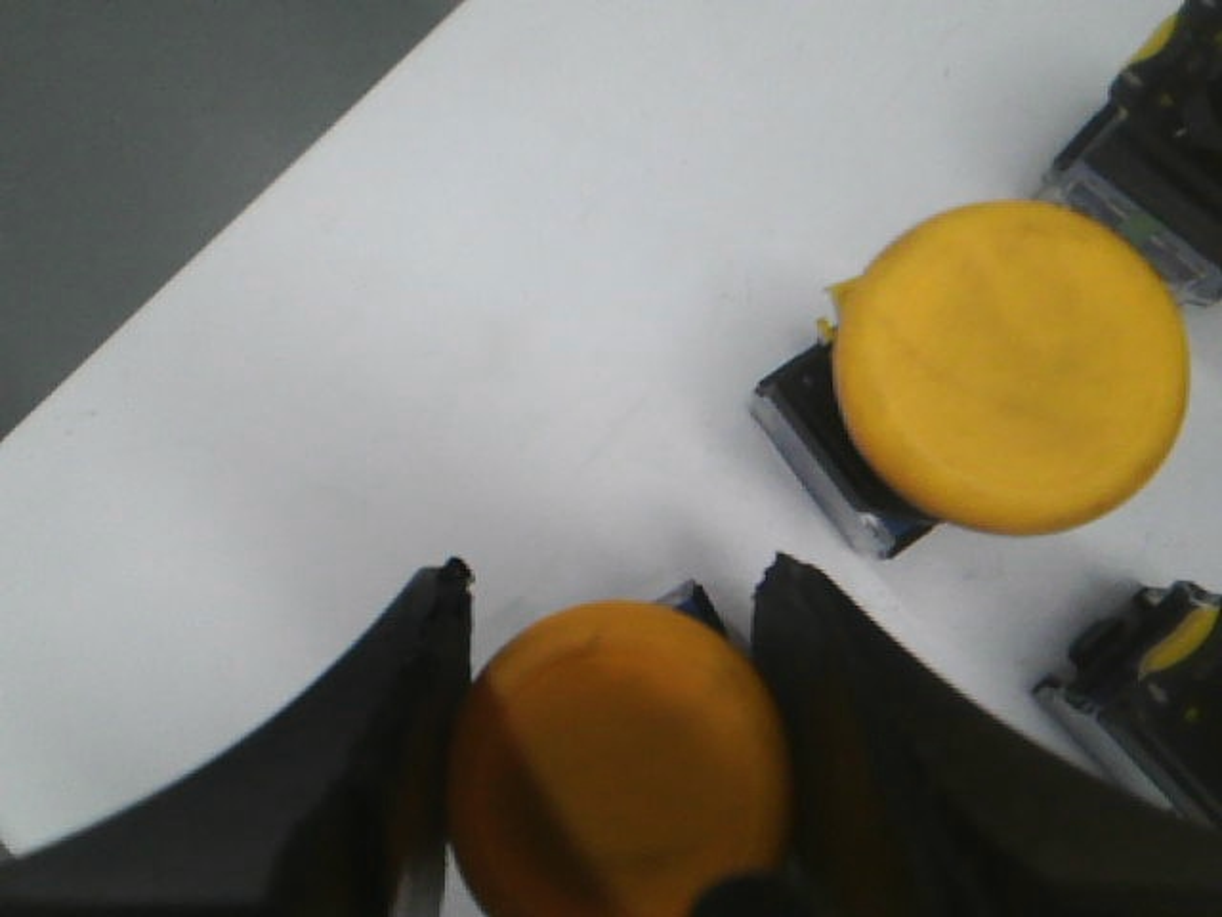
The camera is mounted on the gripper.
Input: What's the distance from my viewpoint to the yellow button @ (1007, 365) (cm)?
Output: 10.2
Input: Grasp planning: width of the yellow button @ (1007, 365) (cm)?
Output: 3.8
